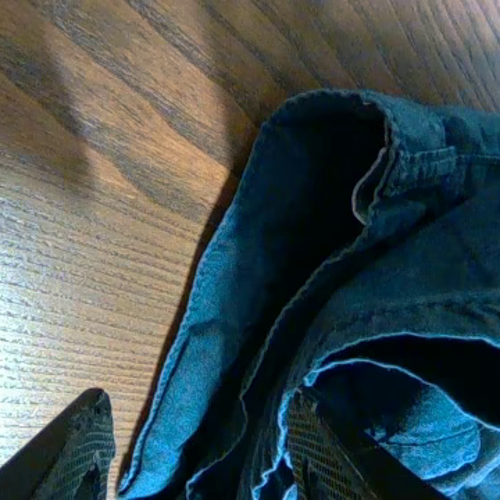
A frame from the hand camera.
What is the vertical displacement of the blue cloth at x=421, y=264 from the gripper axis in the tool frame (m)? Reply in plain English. 0.014 m up relative to the gripper axis.
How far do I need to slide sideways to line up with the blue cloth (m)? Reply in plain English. From here, 0.062 m to the right.
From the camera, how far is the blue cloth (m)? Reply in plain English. The depth is 0.125 m.
